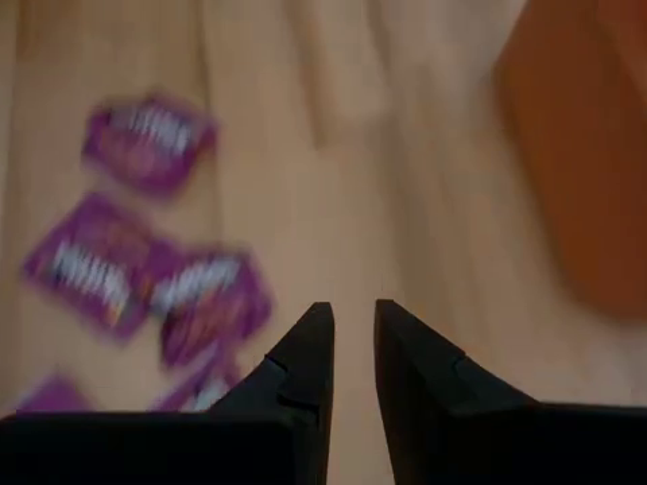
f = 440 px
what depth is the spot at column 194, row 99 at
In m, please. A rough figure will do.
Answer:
It's about 0.32 m away.
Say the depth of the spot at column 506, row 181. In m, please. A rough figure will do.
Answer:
Estimated at 0.33 m.
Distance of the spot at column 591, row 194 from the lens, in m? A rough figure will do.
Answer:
I'd estimate 0.27 m.
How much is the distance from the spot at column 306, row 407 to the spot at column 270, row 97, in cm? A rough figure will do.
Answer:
30 cm
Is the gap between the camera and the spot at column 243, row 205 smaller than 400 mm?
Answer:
Yes.
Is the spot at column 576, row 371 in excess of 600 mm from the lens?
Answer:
No.
